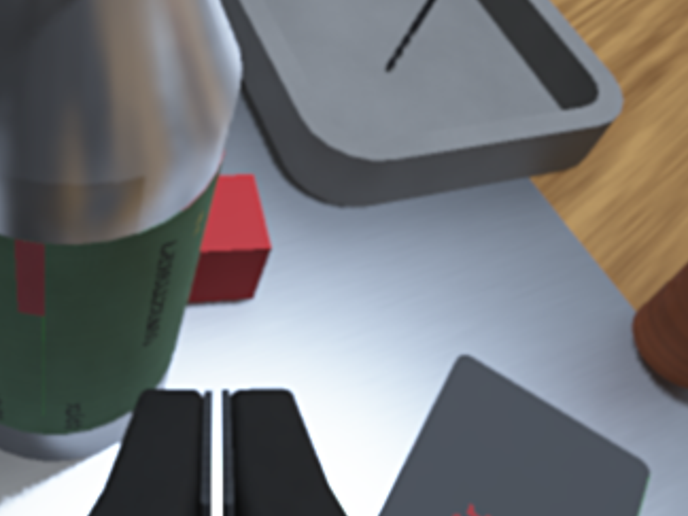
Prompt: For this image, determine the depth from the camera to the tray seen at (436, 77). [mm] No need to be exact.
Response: 293 millimetres

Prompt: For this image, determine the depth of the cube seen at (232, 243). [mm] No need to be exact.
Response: 203 millimetres

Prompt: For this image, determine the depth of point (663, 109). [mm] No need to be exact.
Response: 322 millimetres

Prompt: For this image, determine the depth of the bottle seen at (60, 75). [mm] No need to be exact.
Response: 101 millimetres

